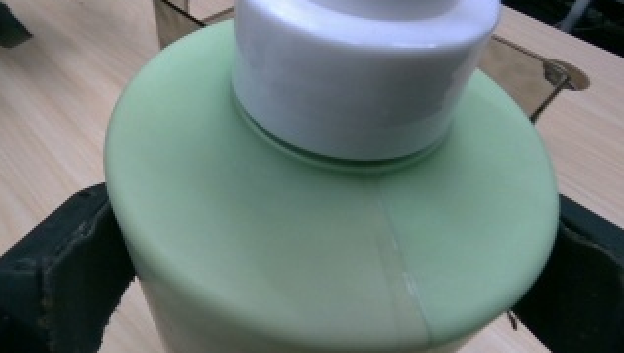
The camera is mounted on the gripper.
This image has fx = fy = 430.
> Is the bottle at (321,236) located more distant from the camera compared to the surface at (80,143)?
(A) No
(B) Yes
(A)
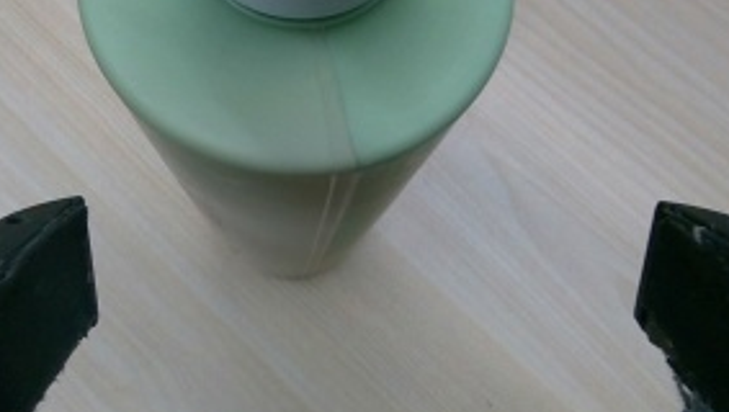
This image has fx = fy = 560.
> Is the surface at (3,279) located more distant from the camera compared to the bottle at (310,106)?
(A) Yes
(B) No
(B)
